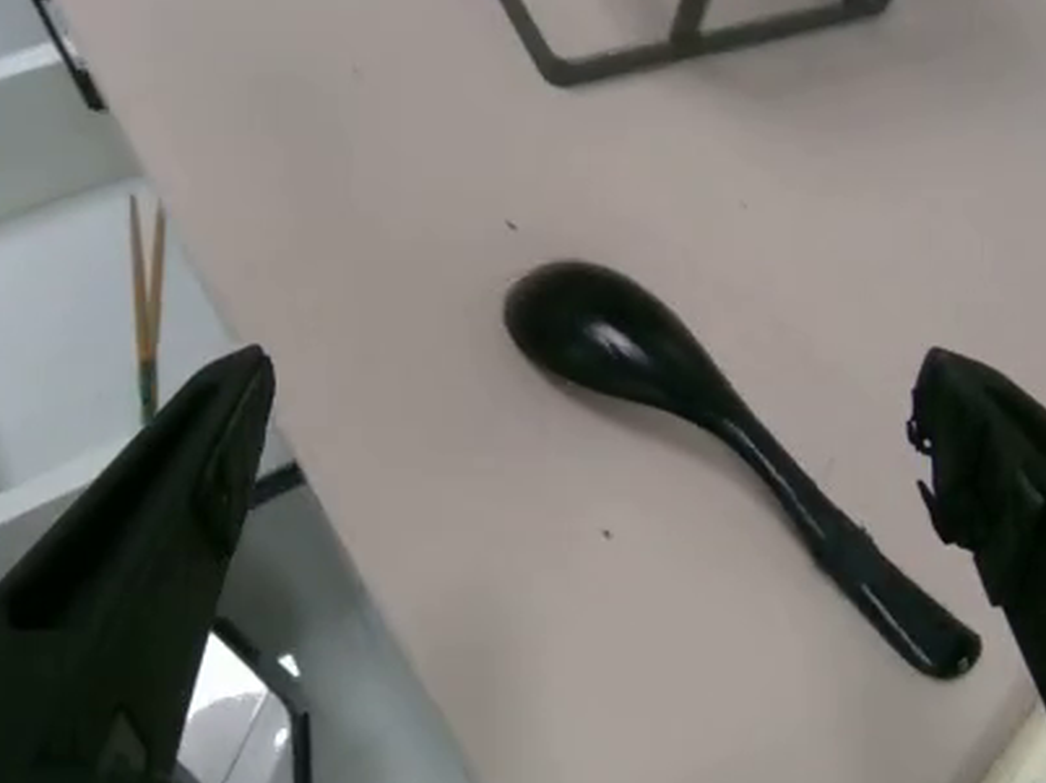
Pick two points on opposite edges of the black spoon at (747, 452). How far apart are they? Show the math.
Real size ≈ 16.4 cm
Opposite edges: (528, 277), (977, 636)
Size in pixels = √((977 − 528)² + (636 − 277)²) = 575 px
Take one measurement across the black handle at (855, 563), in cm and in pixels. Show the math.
Real size ≈ 9.6 cm
Opposite edges: (716, 427), (964, 669)
Size in pixels = √((964 − 716)² + (669 − 427)²) = 347 px
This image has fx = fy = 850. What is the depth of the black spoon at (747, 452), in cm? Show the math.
Distance from the camera = focal length × real size ÷ size in pixels = 850 × 16.4 ÷ 575 = 24.2 cm
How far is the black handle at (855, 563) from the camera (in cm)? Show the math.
Distance from the camera = focal length × real size ÷ size in pixels = 850 × 9.6 ÷ 347 = 23.5 cm
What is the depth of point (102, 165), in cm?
70.5
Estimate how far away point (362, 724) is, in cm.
89.2
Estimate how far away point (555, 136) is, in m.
0.289
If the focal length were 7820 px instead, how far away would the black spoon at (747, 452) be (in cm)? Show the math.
Distance from the camera = focal length × real size ÷ size in pixels = 7820 × 16.4 ÷ 575 = 223.0 cm
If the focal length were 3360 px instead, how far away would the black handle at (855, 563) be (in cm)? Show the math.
Distance from the camera = focal length × real size ÷ size in pixels = 3360 × 9.6 ÷ 347 = 93.0 cm
